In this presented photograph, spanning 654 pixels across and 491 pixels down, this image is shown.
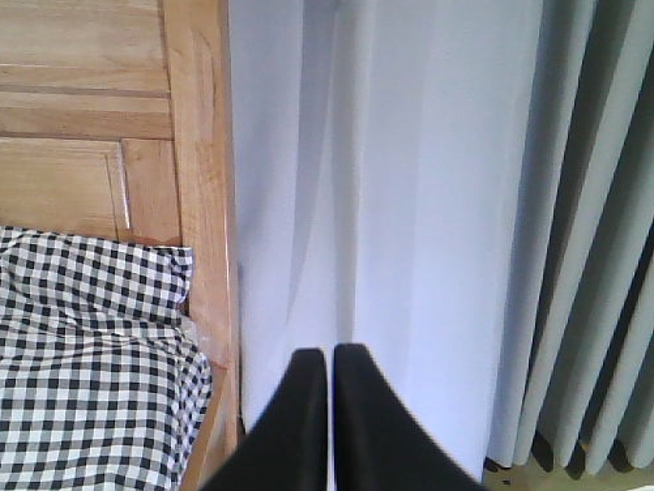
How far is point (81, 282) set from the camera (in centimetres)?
81.1

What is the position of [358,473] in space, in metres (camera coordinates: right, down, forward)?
(0.004, 0.028, 0.081)

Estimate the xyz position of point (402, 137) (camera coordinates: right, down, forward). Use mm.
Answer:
(103, -146, 874)

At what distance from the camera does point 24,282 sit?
31.15 inches

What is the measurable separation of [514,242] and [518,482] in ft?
1.776

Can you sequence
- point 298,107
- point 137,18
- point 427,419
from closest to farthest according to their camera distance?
1. point 137,18
2. point 298,107
3. point 427,419

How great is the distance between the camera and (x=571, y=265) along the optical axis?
1066 millimetres

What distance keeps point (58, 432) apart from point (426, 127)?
58.0 centimetres

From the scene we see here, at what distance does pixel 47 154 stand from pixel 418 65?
0.483 metres

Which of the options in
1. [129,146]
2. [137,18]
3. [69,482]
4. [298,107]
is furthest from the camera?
[298,107]

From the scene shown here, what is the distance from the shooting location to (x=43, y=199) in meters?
0.831

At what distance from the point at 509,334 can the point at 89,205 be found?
2.348 feet

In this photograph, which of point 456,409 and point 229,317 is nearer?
point 229,317

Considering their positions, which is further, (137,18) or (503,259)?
(503,259)

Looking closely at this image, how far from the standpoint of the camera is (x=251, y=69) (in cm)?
88.1

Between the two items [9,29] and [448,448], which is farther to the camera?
[448,448]

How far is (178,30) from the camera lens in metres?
0.723

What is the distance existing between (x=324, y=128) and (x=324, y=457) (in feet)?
2.731

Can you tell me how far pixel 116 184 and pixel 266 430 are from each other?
0.784m

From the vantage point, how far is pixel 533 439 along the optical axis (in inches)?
53.57

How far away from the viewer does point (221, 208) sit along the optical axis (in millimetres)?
823

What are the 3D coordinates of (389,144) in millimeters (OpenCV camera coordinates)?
(84, -136, 866)

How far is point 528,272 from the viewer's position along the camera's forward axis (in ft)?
3.502
